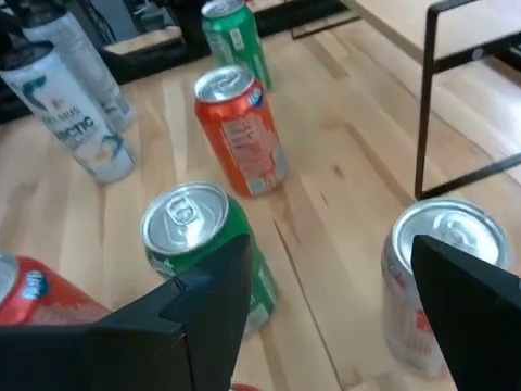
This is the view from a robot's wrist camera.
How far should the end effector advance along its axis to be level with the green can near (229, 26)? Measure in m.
0.361

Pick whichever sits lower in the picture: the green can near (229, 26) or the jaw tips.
the jaw tips

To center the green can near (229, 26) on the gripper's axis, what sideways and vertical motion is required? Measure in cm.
10.5 to the left; 9.3 up

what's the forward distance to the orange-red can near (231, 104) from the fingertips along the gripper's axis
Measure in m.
0.203

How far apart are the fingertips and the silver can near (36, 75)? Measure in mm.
363

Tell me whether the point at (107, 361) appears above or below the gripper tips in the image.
below

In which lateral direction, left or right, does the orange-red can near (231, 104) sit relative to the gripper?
left

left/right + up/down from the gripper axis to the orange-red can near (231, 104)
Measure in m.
0.075 to the left; 0.021 up

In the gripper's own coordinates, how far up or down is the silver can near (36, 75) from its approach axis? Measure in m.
0.043 up

